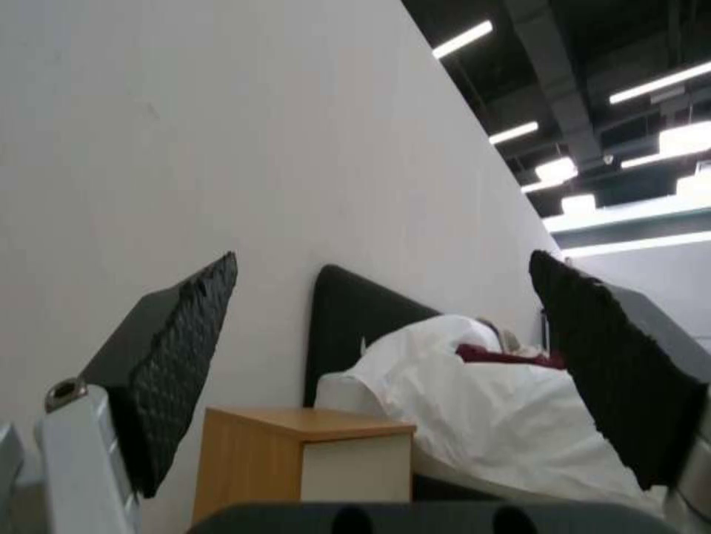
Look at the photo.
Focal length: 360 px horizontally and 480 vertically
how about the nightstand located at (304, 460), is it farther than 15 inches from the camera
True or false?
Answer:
True.
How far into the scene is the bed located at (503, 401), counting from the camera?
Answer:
About 34.2 inches.
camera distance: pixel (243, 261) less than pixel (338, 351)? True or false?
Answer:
True.
